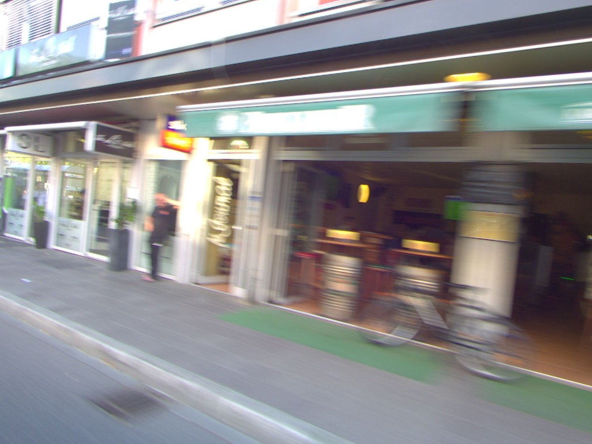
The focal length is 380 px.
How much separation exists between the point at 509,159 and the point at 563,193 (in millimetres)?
8784

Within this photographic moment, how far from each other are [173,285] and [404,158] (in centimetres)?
449

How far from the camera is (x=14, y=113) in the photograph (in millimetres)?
8932

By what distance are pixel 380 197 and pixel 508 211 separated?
10177 millimetres

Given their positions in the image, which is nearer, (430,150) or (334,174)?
(430,150)

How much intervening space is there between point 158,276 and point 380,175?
23.5 feet

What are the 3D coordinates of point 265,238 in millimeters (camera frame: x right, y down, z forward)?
(-473, 255, 6056)

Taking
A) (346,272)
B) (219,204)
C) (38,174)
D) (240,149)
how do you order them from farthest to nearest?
1. (38,174)
2. (219,204)
3. (240,149)
4. (346,272)

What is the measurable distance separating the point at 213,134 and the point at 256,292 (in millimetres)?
2683

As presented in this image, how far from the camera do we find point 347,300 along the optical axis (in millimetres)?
5423

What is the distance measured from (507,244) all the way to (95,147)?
22.7ft

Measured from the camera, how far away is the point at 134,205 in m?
7.85

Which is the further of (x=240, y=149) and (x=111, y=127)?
(x=111, y=127)

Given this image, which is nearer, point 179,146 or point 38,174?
point 179,146

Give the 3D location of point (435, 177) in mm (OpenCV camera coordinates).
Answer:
(3984, -1212, 10907)

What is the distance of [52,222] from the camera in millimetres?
9784

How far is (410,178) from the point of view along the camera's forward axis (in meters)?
11.6

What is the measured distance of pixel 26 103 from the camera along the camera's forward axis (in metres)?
8.60

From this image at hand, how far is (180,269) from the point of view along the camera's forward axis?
7.07 meters

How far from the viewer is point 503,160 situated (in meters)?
4.17

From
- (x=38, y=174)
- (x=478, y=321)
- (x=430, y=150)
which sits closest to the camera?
(x=478, y=321)

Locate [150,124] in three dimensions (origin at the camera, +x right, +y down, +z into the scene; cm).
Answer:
(-292, -188, 787)

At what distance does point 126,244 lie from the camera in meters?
7.82
